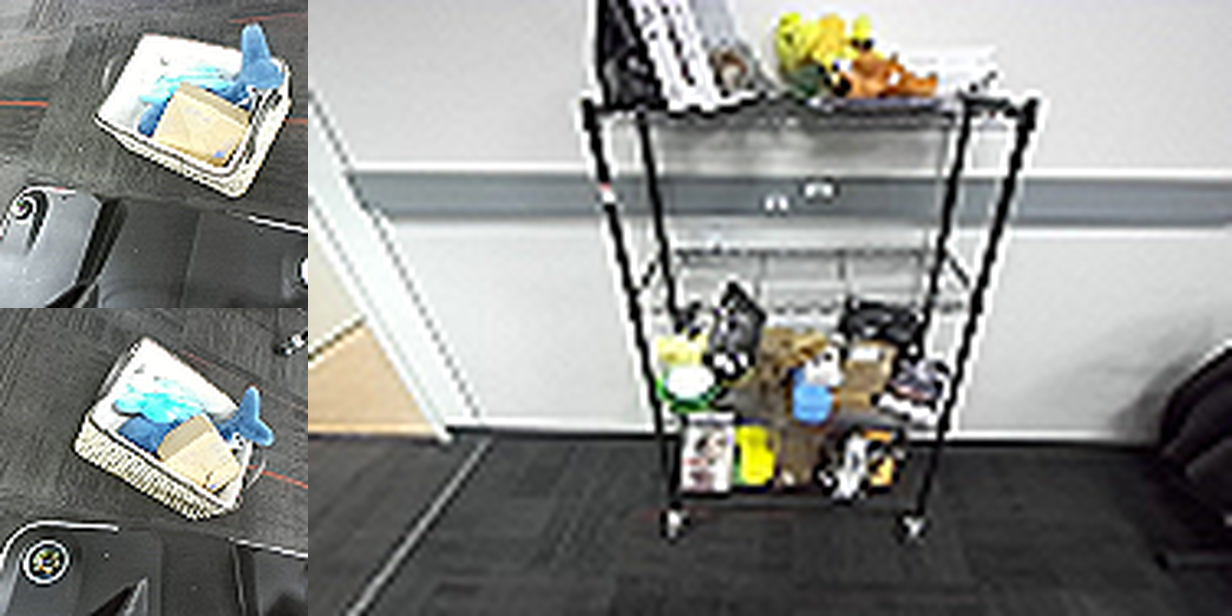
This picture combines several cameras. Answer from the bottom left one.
* **the basket at 132,470 camera range (centimeters):** 68.9
* **camera depth of the blue plush toy at 247,417 (centimeters):** 72.3
* **lens-to-brown box at 201,453 distance (centimeters):** 65.1
* **the spot at 165,358 depth value (centimeters):** 73.5
